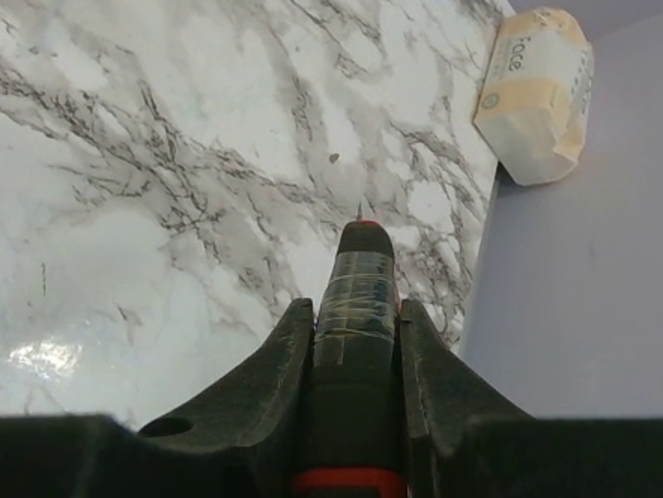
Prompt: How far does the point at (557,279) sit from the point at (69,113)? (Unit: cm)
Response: around 38.7 centimetres

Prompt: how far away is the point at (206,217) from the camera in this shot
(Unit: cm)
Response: around 31.8 centimetres

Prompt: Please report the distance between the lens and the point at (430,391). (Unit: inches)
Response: around 3.7 inches

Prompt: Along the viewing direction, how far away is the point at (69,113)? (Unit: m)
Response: around 0.275 metres

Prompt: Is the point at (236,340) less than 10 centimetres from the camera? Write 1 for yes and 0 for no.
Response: 0

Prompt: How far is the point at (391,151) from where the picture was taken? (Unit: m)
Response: around 0.429 metres

